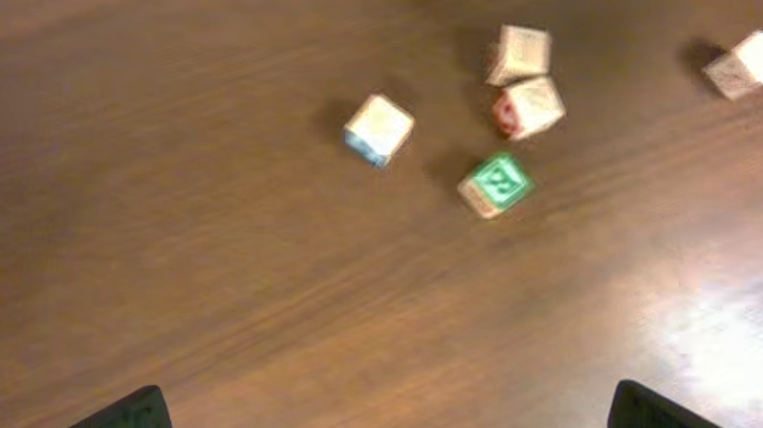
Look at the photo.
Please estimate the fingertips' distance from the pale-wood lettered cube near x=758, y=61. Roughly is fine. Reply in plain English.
Distance from the fingertips to the pale-wood lettered cube near x=758, y=61: 392 millimeters.
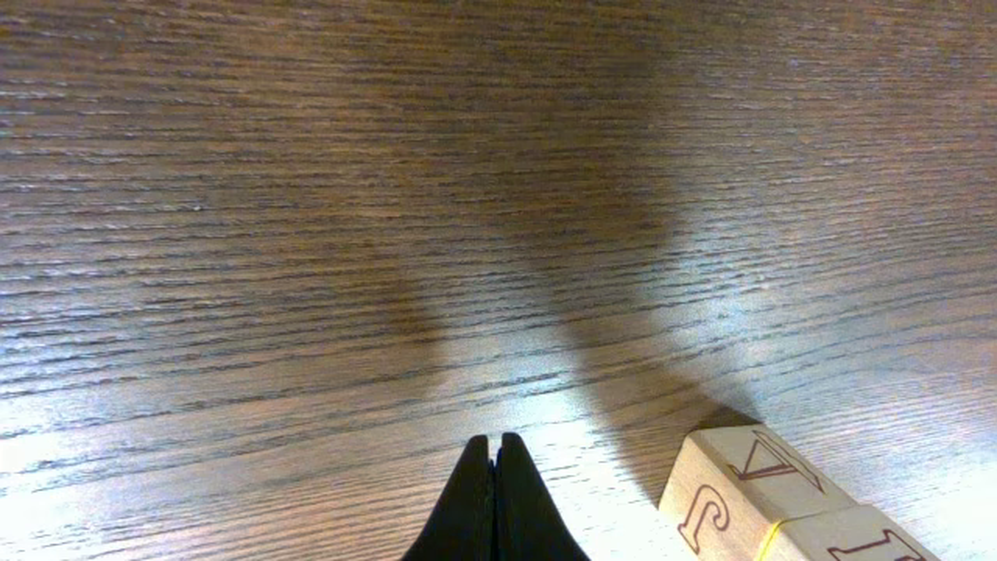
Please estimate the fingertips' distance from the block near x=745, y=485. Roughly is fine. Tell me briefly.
Distance from the fingertips to the block near x=745, y=485: 66 millimeters.
